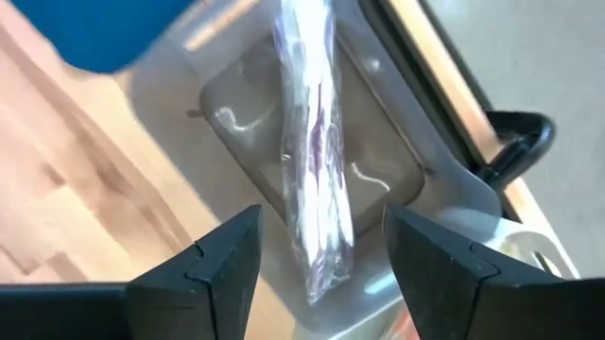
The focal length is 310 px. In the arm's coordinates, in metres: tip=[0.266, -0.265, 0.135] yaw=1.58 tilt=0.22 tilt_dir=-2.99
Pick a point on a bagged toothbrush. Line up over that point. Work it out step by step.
Bagged toothbrush: at (317, 161)
Going straight down, the gripper lands at: (321, 176)
Offset right in the picture ≈ -0.003 m
Offset up in the picture ≈ 0.010 m
Picture right, in the arm's axes = (cos(yaw), sin(yaw)) = (cos(1.58), sin(1.58)) = (-0.009, 1.000)
Picture up, in the arm's axes = (-sin(yaw), cos(yaw)) = (-1.000, -0.009)
Move = offset right × picture right + offset up × picture up = -0.003 × (-0.009, 1.000) + 0.010 × (-1.000, -0.009) = (-0.010, -0.003) m
Goal = tip + move = (0.266, -0.265) + (-0.010, -0.003) = (0.256, -0.268) m
Length of the move = √((-0.010)² + (-0.003)²) = 0.010 m
Lined up to begin with (within 0.02 m)? 0.010 < 0.02, so yes
